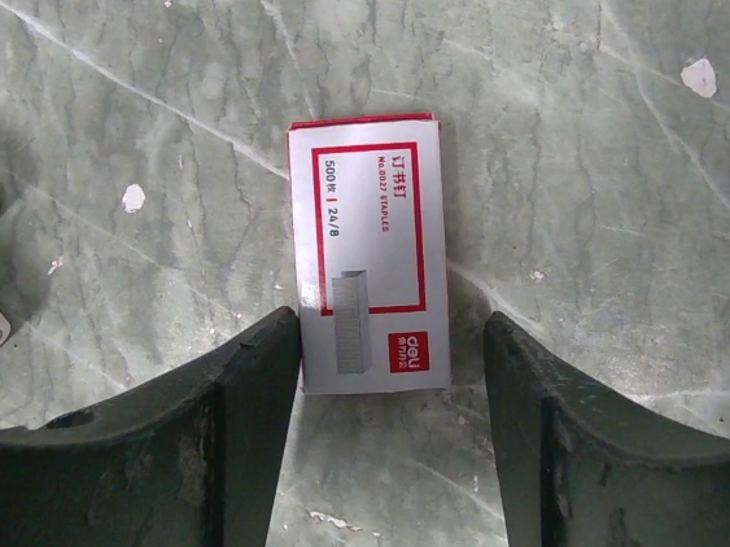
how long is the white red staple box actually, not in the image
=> approximately 7.0 centimetres
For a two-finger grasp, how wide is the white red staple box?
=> approximately 3.8 centimetres
